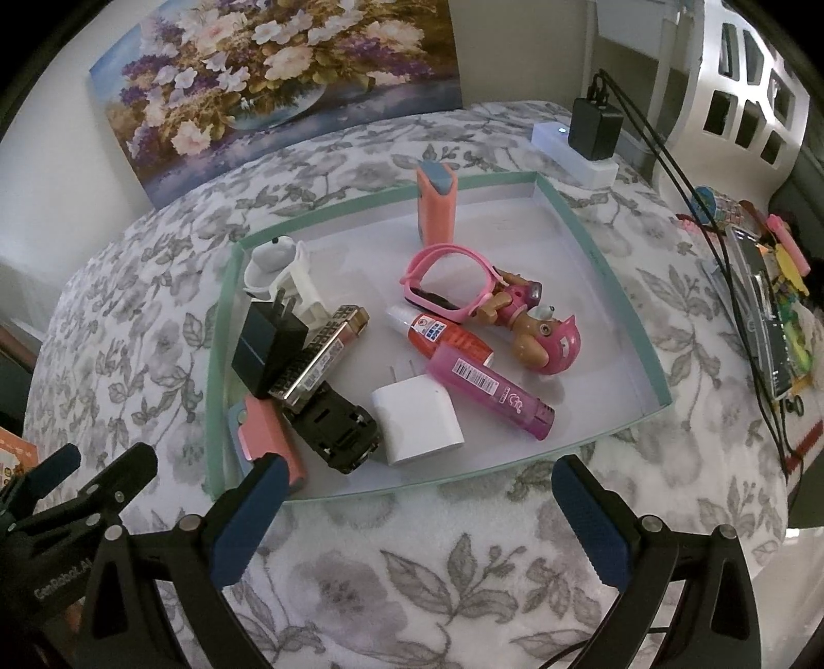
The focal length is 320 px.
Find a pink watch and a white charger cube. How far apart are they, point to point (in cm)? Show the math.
Pink watch: pixel (448, 281), depth ≈ 23.1 cm
White charger cube: pixel (417, 420), depth ≈ 16.4 cm
Offset across the image ≈ 9.4 cm
Depth offset = 23.1 − 16.4 = 6.7 cm
Straight-line distance = √(offset across the image² + depth offset²) = √(9.4² + 6.7²) = 11.5 cm
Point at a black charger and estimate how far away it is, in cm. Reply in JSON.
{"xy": [593, 129], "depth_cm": 21.7}
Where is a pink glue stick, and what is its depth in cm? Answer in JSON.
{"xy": [490, 386], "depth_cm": 16.8}
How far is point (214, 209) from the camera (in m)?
0.34
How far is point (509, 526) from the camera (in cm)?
16.1
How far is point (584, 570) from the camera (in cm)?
14.0
